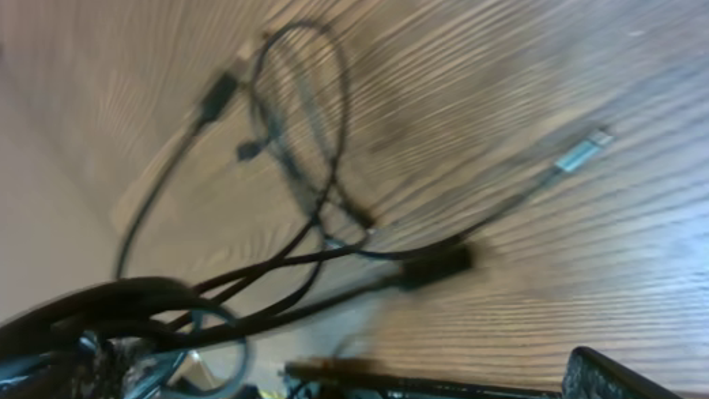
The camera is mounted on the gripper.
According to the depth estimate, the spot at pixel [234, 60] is 40 cm from the camera.
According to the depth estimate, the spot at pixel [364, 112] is 33 cm from the camera.
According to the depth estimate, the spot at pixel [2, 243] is 83 cm from the camera.
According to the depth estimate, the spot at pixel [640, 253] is 25 cm from the camera.
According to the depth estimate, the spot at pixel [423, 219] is 35 cm from the camera.
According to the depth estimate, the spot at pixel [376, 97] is 32 cm from the camera.
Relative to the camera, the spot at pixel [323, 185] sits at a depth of 41 cm.
